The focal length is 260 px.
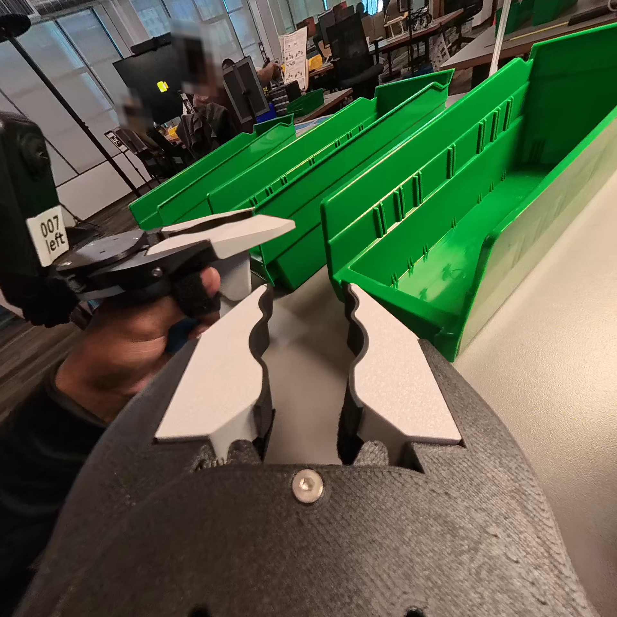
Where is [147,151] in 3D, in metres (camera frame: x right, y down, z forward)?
(-2.270, -2.206, 3.646)

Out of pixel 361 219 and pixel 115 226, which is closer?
pixel 361 219

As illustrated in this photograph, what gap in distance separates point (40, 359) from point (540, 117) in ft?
10.745

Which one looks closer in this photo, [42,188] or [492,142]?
[42,188]

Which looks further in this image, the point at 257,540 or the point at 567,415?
the point at 567,415

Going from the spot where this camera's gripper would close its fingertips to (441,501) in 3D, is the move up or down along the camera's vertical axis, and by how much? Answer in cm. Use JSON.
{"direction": "down", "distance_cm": 5.1}

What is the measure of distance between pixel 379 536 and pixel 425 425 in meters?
0.030

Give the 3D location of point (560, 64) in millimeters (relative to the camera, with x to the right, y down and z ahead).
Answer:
(226, -219, 232)

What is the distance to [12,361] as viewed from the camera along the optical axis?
2.395m

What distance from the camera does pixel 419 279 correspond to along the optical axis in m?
0.231

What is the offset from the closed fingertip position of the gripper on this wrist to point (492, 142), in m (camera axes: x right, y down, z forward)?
(0.178, -0.144, 0.095)

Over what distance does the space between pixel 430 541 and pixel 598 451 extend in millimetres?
144

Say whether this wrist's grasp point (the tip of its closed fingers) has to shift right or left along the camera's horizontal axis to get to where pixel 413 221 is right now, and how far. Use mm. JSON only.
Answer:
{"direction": "right", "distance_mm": 91}

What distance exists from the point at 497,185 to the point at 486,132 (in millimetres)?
68

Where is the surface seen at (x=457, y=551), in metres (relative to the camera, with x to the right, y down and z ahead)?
(0.025, 0.040, 0.043)

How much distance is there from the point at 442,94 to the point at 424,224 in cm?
17.6

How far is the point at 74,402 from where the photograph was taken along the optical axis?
0.579ft

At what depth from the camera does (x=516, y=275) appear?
0.157 meters

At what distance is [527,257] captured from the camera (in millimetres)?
156

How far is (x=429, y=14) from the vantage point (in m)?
3.091

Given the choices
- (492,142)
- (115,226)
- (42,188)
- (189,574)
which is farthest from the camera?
(115,226)

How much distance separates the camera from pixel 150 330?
175 mm

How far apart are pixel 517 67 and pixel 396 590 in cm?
36.4

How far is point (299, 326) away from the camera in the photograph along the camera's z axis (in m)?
0.244

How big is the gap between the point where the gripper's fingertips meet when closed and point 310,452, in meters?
0.108

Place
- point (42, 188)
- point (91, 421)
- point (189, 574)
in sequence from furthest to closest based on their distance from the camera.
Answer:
point (91, 421)
point (42, 188)
point (189, 574)

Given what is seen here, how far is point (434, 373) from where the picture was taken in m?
0.081
